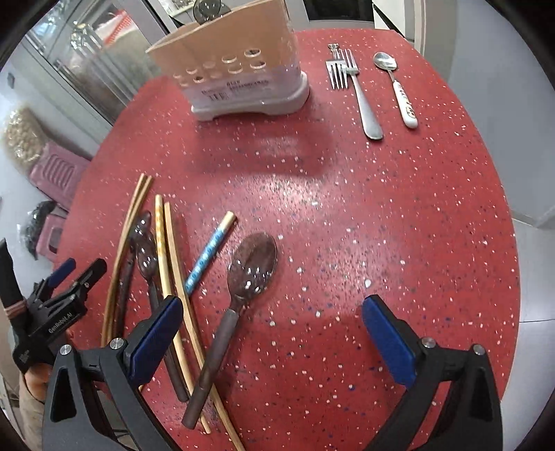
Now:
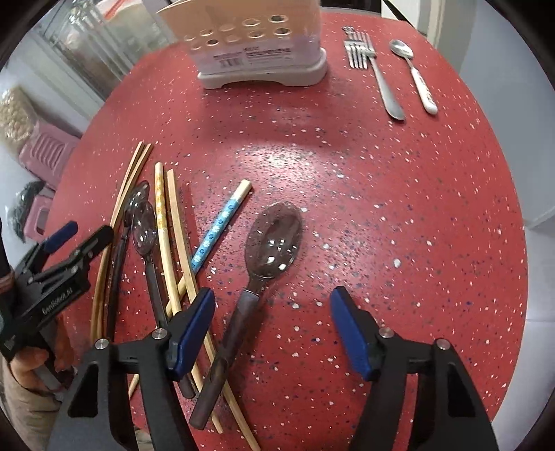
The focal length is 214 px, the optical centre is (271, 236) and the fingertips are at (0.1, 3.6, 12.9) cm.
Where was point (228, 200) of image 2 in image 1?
[216, 230]
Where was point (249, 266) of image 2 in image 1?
[231, 289]
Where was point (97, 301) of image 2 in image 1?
[108, 317]
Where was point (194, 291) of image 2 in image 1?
[187, 310]
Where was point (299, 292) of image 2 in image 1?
[275, 311]
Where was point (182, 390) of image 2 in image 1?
[178, 394]
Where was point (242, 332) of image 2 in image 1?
[226, 345]
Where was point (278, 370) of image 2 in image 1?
[258, 379]
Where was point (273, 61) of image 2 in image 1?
[255, 93]
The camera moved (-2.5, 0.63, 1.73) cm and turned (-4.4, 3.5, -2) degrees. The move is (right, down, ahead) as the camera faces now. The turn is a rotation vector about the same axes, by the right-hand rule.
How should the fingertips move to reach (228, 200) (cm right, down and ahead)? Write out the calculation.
In image 1: (216, 230)
Lens distortion: small
With the camera's turn undone = (216, 230) rotated by (4.4, -3.5, 2) degrees = (202, 211)
Shift in x = 202 − 228 = -26 px
Pixels from centre = 202 − 271 = -69 px
Depth = (focal length × move right − pixels from centre × move ahead) ÷ shift = (214 × (-2.5) − (-69) × 1.73) ÷ (-26) = (-535 − (-119.37)) ÷ (-26) = -415.63 ÷ (-26) = 16.0 cm
Right of the camera = (x − centre x) × depth ÷ focal length = (228 − 271) × 16.0 ÷ 214 = -3.2 cm
Down from the camera = (y − centre y) × depth ÷ focal length = (200 − 236) × 16.0 ÷ 214 = -2.7 cm
From the fingertips = (right, down, depth) − fingertips = (-3.2, -2.7, 16.0) − (0.1, 3.6, 12.9) = (-3.3, -6.3, 3.1) cm
Between the fingers? no
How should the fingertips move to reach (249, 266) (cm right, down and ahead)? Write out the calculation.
In image 1: (231, 289)
Lens distortion: small
With the camera's turn undone = (231, 289) rotated by (4.4, -3.5, 2) degrees = (216, 271)
Shift in x = 216 − 249 = -33 px
Pixels from centre = 216 − 271 = -55 px
Depth = (focal length × move right − pixels from centre × move ahead) ÷ shift = (214 × (-2.5) − (-55) × 1.73) ÷ (-33) = (-535 − (-95.15)) ÷ (-33) = -439.85 ÷ (-33) = 13.3 cm
Right of the camera = (x − centre x) × depth ÷ focal length = (249 − 271) × 13.3 ÷ 214 = -1.4 cm
Down from the camera = (y − centre y) × depth ÷ focal length = (266 − 236) × 13.3 ÷ 214 = 1.9 cm
From the fingertips = (right, down, depth) − fingertips = (-1.4, 1.9, 13.3) − (0.1, 3.6, 12.9) = (-1.5, -1.7, 0.4) cm
Between the fingers? maybe
